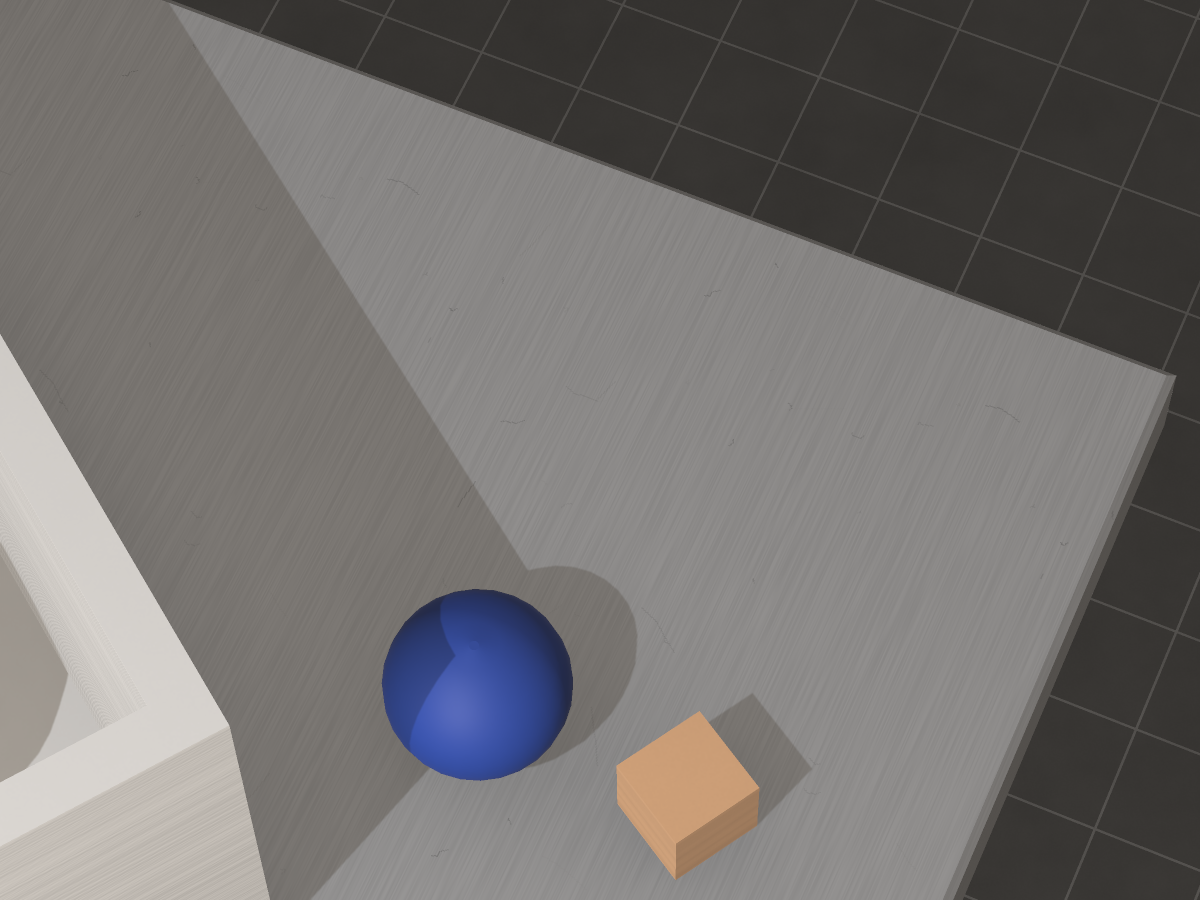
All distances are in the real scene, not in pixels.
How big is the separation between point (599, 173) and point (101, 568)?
0.737 ft

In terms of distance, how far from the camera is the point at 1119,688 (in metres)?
1.953

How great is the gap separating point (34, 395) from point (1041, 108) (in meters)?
1.300

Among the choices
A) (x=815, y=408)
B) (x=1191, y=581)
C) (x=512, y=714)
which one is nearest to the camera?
(x=512, y=714)

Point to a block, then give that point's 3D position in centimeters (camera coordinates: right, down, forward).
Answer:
(687, 795), at (1.9, 7.6, 91.5)

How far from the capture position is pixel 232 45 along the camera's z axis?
1030 millimetres

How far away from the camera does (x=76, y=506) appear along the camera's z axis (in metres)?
0.840

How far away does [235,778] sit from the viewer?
2.759 ft

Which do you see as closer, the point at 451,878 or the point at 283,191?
the point at 451,878

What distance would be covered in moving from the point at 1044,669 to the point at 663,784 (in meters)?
0.098

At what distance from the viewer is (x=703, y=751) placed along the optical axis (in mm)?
919

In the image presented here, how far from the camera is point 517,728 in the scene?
911 mm

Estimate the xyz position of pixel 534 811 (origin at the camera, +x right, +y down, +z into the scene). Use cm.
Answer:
(-1.5, 8.2, 93.8)

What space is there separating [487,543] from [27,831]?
0.189m

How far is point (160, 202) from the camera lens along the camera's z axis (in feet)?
3.315

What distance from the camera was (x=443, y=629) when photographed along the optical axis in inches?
35.95

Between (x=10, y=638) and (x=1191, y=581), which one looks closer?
(x=10, y=638)

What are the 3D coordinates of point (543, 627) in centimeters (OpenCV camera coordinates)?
(-1.3, 3.9, 92.1)
